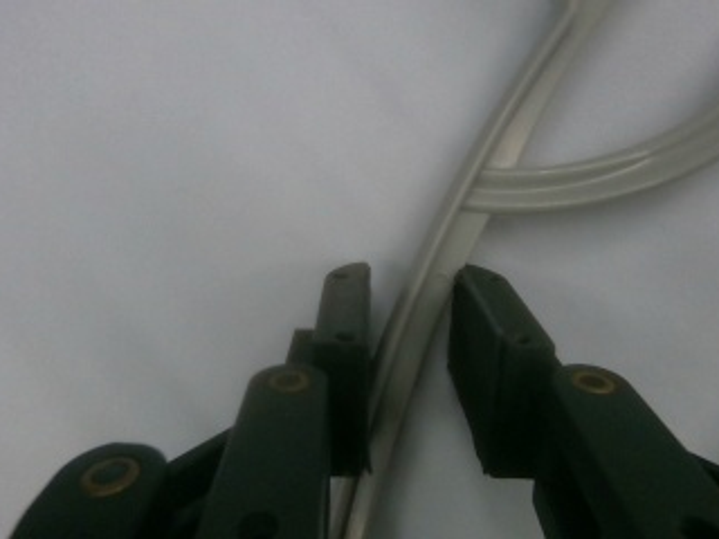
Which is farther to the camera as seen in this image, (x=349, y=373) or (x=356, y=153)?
(x=356, y=153)

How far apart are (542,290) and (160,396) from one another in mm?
89

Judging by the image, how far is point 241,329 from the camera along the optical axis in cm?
11.4

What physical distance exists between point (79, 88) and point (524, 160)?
0.107m

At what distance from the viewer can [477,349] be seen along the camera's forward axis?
0.247 ft

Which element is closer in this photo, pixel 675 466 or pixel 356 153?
pixel 675 466

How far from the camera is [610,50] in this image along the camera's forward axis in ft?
0.314

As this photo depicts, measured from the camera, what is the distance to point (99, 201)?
11.9cm

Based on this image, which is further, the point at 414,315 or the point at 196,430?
the point at 196,430

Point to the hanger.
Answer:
[475, 192]

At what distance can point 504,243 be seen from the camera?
0.299ft

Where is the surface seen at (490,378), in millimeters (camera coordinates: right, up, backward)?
(19, -15, -69)

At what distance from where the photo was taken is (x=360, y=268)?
96 millimetres

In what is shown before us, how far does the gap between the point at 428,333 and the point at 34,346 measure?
0.095m

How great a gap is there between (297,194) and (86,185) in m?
0.052

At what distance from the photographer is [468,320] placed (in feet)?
0.263

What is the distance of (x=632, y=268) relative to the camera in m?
0.099

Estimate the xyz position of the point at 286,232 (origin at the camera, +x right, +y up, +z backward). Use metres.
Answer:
(-0.017, 0.009, -0.114)
